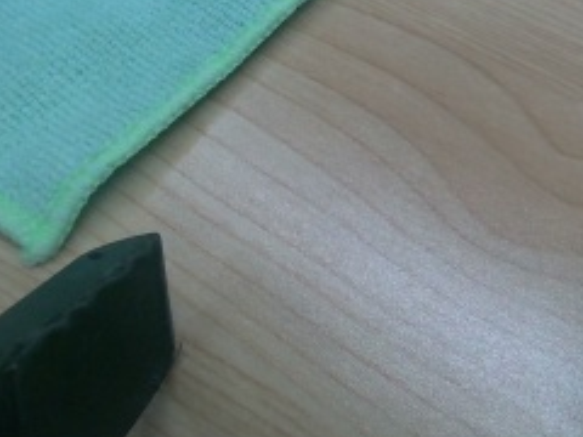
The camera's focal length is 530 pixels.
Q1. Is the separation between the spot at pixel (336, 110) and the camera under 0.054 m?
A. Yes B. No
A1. B. No

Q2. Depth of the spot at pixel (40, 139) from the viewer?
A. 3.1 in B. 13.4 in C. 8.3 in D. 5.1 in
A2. D. 5.1 in

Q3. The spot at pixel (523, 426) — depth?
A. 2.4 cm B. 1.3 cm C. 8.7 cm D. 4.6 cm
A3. C. 8.7 cm

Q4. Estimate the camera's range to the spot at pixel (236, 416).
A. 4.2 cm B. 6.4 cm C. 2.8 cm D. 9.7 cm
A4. D. 9.7 cm

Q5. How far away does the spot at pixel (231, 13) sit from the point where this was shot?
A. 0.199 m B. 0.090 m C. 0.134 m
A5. C. 0.134 m

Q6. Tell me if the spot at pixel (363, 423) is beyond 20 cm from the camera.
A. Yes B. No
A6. B. No

